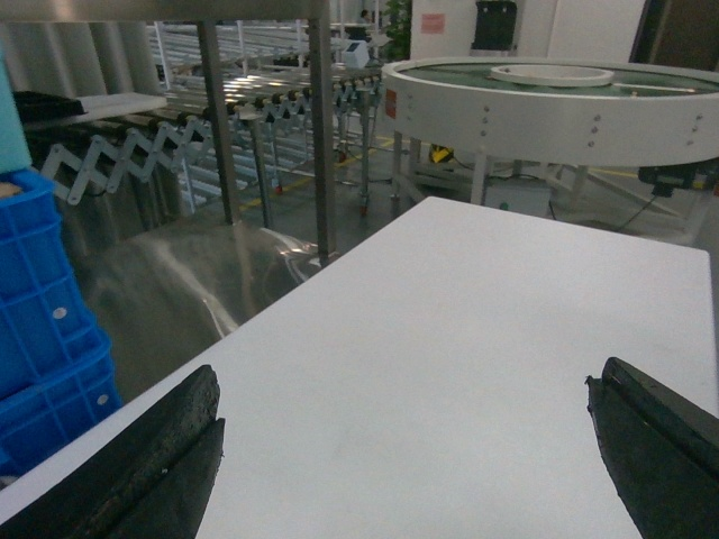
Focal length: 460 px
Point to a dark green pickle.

Can't see any dark green pickle

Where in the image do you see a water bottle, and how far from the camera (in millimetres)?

Not found

Depth reading at the white table at <472, 326>?

552 mm

